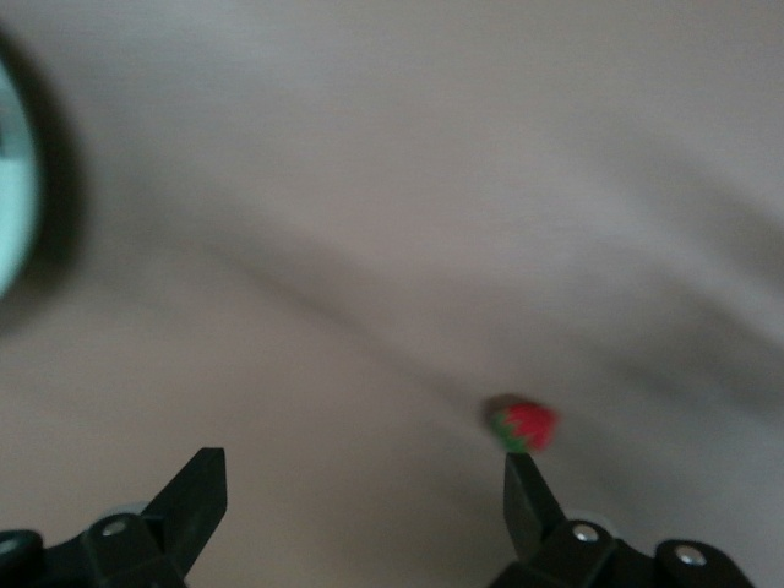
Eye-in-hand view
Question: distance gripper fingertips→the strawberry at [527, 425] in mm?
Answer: 130mm

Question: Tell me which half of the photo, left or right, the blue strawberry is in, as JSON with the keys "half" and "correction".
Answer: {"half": "right", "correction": "The strawberry is red with green leaves, not blue."}

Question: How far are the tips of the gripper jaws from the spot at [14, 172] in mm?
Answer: 230mm

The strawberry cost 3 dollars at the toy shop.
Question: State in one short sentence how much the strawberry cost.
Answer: The strawberry cost 3 dollars.

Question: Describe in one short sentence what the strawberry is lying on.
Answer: The strawberry is lying on a pale greyish surface.

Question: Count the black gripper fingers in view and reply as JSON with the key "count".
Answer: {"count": 2}

